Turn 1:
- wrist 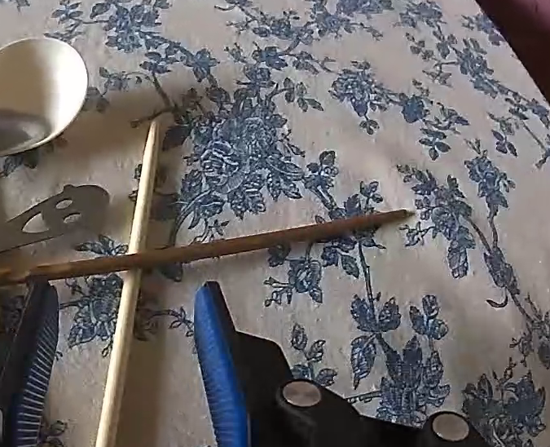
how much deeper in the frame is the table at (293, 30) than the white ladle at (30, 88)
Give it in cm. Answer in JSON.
{"result_cm": 9.5}
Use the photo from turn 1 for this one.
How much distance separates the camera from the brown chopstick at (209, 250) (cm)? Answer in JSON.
{"result_cm": 18.8}
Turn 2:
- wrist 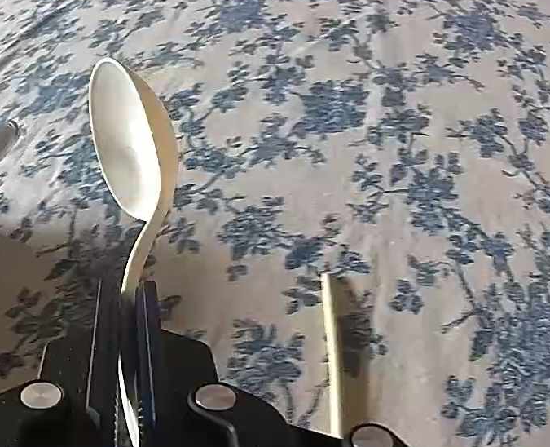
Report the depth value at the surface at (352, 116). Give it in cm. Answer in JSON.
{"result_cm": 34.6}
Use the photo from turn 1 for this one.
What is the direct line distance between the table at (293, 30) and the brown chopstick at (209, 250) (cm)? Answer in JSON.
{"result_cm": 17.2}
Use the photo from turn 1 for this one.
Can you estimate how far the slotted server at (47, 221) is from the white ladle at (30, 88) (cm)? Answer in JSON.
{"result_cm": 6.8}
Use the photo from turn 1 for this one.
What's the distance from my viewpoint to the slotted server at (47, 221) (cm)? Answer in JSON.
{"result_cm": 18.1}
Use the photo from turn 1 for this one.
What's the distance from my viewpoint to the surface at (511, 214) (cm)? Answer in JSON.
{"result_cm": 24.1}
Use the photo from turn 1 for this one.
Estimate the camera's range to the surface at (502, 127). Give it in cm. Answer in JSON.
{"result_cm": 28.5}
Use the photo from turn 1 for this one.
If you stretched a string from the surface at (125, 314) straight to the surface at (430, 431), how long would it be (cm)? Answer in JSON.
{"result_cm": 11.4}
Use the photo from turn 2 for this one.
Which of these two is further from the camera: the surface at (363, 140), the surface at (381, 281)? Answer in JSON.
{"result": "surface at (363, 140)"}
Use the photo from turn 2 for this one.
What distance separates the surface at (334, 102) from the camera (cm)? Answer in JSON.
{"result_cm": 35.6}
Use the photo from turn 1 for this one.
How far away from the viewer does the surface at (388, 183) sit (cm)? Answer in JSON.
{"result_cm": 23.3}
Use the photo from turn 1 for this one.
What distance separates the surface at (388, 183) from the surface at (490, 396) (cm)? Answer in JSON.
{"result_cm": 10.7}
